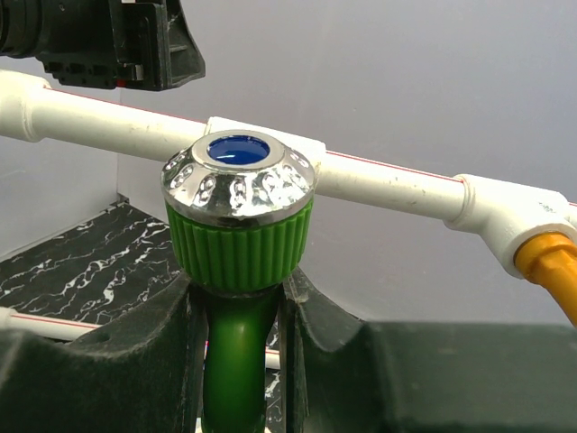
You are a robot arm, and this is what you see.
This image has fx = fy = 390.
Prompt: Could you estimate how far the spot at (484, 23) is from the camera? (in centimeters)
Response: 51.7 cm.

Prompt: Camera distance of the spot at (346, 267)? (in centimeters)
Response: 70.8 cm.

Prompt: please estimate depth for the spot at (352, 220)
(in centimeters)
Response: 67.3 cm.

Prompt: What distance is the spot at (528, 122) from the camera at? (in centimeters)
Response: 54.0 cm.

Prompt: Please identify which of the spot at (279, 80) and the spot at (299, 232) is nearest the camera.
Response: The spot at (299, 232).

